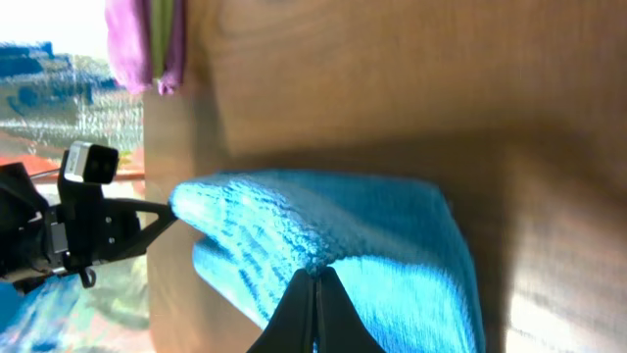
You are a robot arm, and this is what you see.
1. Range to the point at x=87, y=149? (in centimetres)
33.0 centimetres
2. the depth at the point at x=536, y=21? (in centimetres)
10.1 centimetres
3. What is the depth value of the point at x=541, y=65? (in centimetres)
10.0 centimetres
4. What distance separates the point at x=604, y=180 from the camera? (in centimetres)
8.9 centimetres
